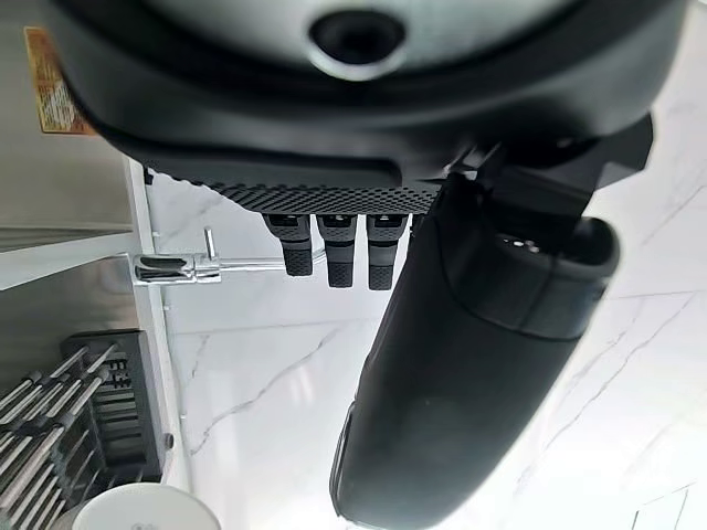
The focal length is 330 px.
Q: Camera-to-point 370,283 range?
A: Approximately 21.9 centimeters
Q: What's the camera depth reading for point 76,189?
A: Approximately 40.8 centimeters
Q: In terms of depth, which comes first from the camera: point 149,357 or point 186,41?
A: Point 186,41
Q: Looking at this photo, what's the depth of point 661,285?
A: Approximately 68.6 centimeters
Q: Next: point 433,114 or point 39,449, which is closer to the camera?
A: Point 433,114
